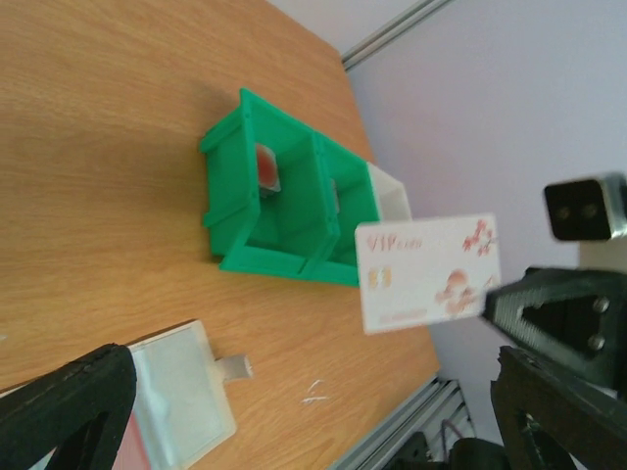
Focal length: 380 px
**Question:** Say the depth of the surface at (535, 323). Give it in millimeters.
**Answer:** 239 millimeters

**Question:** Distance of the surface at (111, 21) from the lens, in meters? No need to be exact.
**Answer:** 0.39 meters

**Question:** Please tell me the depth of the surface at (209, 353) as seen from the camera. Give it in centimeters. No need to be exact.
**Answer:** 34 centimeters

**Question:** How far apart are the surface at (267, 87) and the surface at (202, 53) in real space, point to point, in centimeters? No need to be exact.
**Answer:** 12 centimeters

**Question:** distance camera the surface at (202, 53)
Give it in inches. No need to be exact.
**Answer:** 19 inches

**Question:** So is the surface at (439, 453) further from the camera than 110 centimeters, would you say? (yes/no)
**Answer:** no

